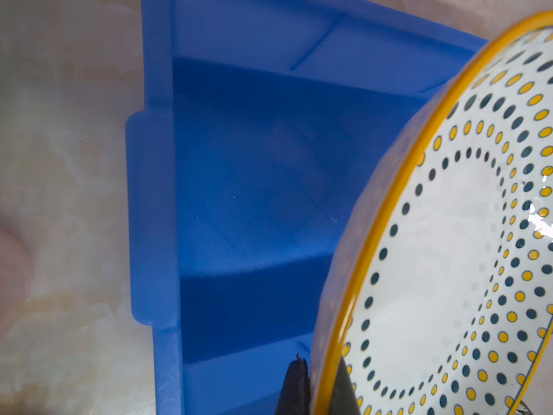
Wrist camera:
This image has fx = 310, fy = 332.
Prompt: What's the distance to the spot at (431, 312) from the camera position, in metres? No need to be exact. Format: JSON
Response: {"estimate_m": 0.16}

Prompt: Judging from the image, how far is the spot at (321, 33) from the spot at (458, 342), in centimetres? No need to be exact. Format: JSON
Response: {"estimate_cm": 21}

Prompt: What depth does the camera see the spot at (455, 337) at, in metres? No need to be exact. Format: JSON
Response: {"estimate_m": 0.18}

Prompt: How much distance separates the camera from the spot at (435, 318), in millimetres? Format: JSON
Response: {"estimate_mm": 163}

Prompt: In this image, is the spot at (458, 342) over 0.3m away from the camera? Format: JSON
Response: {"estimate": false}

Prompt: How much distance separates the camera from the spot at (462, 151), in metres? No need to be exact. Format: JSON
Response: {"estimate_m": 0.13}

